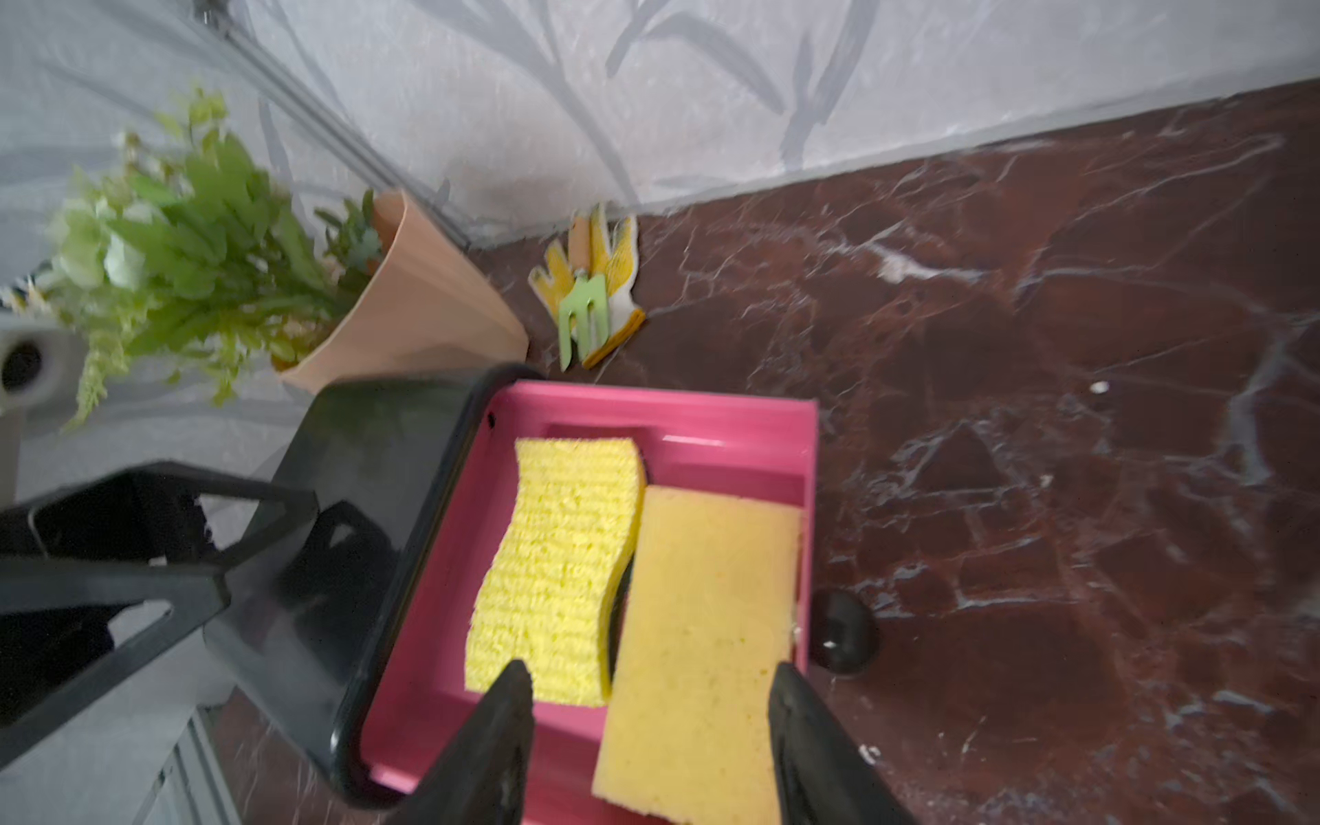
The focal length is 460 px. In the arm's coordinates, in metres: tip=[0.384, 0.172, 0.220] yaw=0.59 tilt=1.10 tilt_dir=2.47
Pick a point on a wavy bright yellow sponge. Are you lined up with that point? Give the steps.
Wavy bright yellow sponge: at (565, 558)
Going straight down, the gripper lands at: (853, 708)
Offset right in the picture ≈ -0.088 m
Offset up in the picture ≈ 0.053 m
Picture right, in the arm's axes = (cos(yaw), sin(yaw)) = (cos(0.59), sin(0.59)) = (0.831, 0.556)
Picture up, in the arm's axes = (-sin(yaw), cos(yaw)) = (-0.556, 0.831)
Move = offset right × picture right + offset up × picture up = -0.088 × (0.831, 0.556) + 0.053 × (-0.556, 0.831) = (-0.103, -0.005) m
Goal = tip + move = (0.384, 0.172) + (-0.103, -0.005) = (0.281, 0.167) m
Distance to move = √((-0.103)² + (-0.005)²) = 0.103 m
Lined up (within 0.02 m)? 0.103 ≥ 0.02, so no
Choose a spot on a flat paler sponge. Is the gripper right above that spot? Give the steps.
Flat paler sponge: at (706, 627)
Going straight down, the gripper lands at: (853, 708)
Offset right in the picture ≈ -0.031 m
Offset up in the picture ≈ 0.024 m
Picture right, in the arm's axes = (cos(yaw), sin(yaw)) = (cos(0.59), sin(0.59)) = (0.831, 0.556)
Picture up, in the arm's axes = (-sin(yaw), cos(yaw)) = (-0.556, 0.831)
Move = offset right × picture right + offset up × picture up = -0.031 × (0.831, 0.556) + 0.024 × (-0.556, 0.831) = (-0.039, 0.003) m
Goal = tip + move = (0.384, 0.172) + (-0.039, 0.003) = (0.345, 0.175) m
Distance to move = √((-0.039)² + 0.003²) = 0.039 m
Lined up (within 0.02 m)? 0.039 ≥ 0.02, so no
